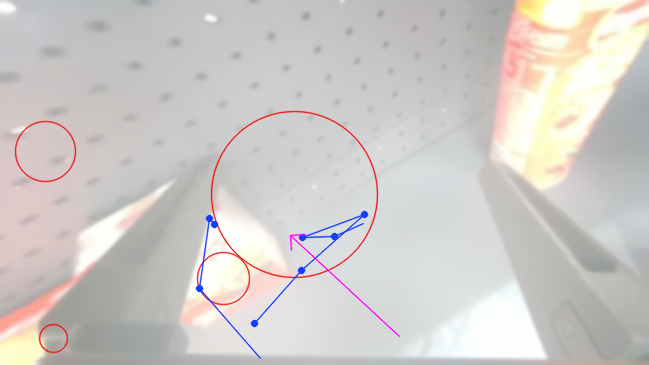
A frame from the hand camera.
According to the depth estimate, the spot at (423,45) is 0.262 metres from the camera.
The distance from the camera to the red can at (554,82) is 0.209 metres.
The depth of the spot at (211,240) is 0.235 metres.
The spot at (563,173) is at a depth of 0.291 metres.
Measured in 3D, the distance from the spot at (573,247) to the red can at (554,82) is 0.167 metres.
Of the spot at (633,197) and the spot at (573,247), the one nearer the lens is the spot at (573,247).
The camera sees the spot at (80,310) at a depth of 0.067 metres.
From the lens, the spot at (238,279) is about 0.283 metres away.
